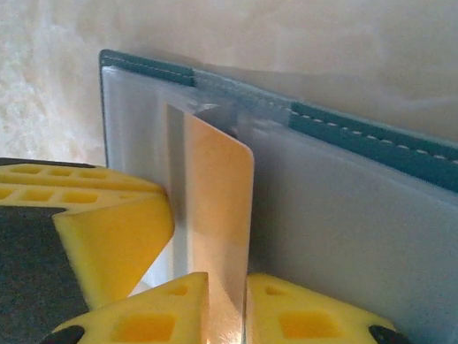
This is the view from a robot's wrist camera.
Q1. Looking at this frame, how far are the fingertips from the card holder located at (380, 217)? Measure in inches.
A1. 1.9in from the fingertips.

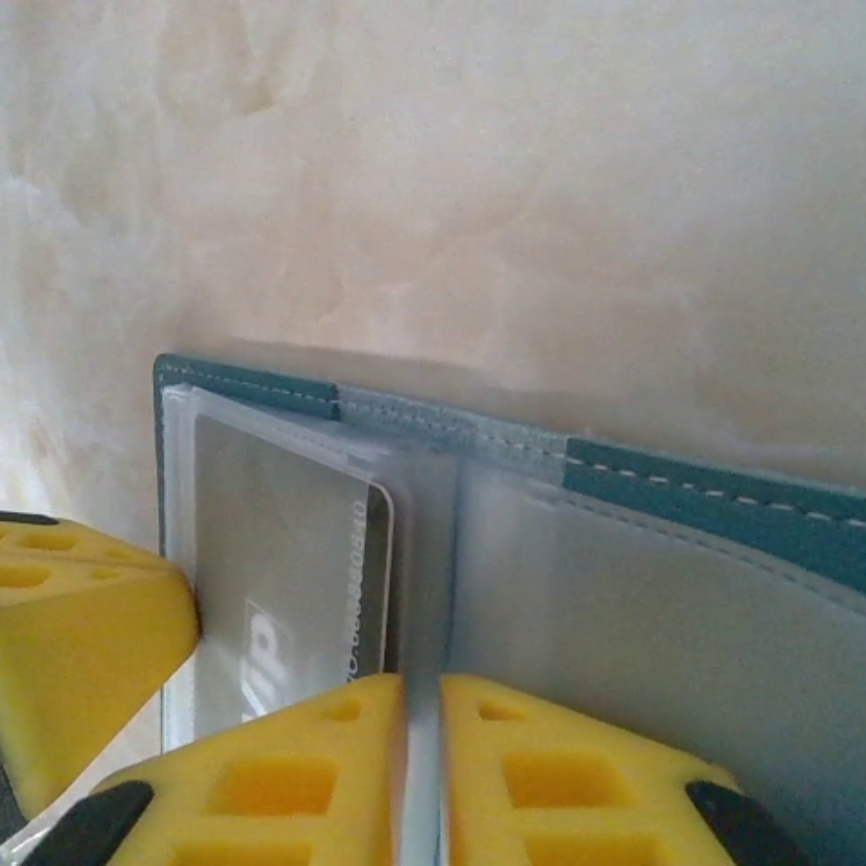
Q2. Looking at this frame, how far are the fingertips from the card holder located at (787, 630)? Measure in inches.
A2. 1.8in from the fingertips.

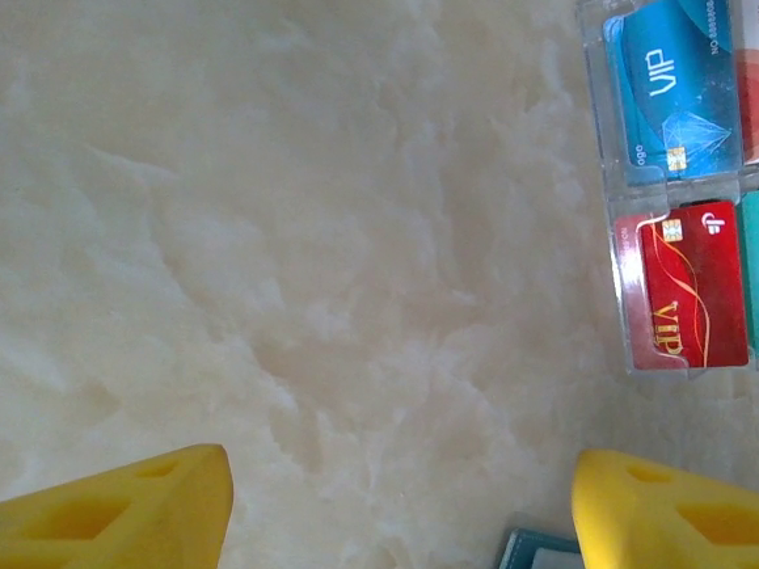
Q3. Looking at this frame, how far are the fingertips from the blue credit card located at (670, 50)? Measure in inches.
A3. 9.7in from the fingertips.

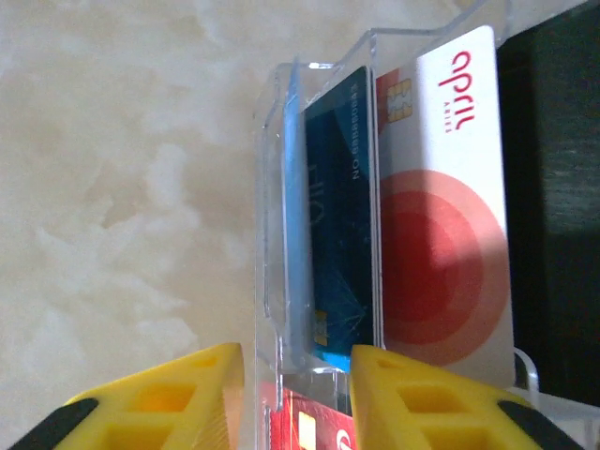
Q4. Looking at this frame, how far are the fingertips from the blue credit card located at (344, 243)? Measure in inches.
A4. 1.3in from the fingertips.

